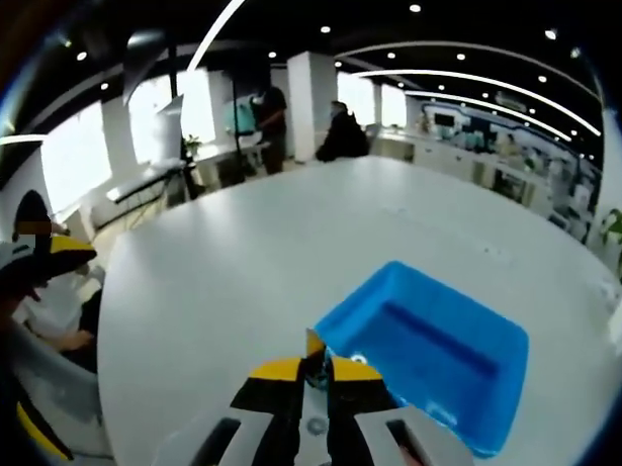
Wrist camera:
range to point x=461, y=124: 352 centimeters
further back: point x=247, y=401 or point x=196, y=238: point x=196, y=238
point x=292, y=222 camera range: 40 centimeters
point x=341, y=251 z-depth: 32 centimeters
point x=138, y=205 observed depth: 292 centimeters
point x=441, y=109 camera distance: 404 centimeters
